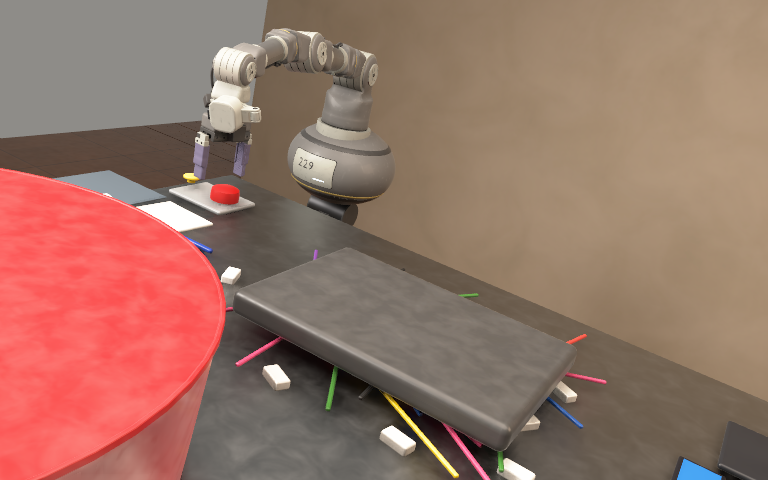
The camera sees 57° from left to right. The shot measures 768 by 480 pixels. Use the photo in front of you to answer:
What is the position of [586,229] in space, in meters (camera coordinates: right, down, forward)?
(0.947, -0.049, 3.338)

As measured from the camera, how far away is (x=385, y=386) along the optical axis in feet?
3.77

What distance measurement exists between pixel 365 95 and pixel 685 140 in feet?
5.36

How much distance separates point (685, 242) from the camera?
312.8cm

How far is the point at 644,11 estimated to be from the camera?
9.912 feet

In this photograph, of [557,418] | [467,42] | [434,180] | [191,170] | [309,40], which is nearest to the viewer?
[557,418]

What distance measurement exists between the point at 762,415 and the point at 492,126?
7.336 ft

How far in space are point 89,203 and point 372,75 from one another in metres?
1.12

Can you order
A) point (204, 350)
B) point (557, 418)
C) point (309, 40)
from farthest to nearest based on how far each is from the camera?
point (309, 40)
point (557, 418)
point (204, 350)

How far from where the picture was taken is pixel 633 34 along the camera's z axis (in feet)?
10.04

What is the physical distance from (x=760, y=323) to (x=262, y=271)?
2.40 m

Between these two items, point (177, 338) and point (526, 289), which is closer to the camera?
point (177, 338)

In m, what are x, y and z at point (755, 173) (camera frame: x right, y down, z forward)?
(1.527, -0.273, 2.935)

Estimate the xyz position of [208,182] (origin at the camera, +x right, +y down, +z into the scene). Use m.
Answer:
(-0.496, -0.162, 2.017)

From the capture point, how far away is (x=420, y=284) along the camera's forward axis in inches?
58.14

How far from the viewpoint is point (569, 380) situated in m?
1.40

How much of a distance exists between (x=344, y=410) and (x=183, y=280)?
1.155 feet

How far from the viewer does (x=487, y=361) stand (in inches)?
48.52

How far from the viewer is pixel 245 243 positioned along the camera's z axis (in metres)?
1.68

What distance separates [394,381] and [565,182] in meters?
2.41

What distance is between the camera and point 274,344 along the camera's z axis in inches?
48.92

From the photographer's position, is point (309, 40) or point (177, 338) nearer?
point (177, 338)

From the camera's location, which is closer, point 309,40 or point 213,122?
point 213,122
